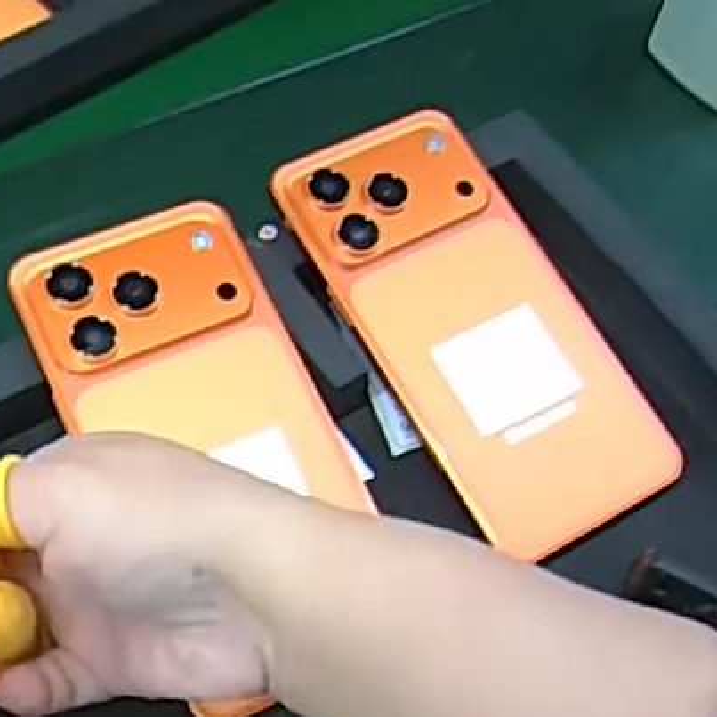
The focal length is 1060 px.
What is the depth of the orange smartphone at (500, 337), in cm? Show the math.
Opposite edges: (348, 137), (604, 524)
True span across the view ≈ 16.0 cm
Span in pixels = sqrt((604 - 348)^2 + (524 - 137)^2) = 464 px
Distance = focal length * true span / span in pixels = 1060 * 16.0 / 464 = 36.6 cm
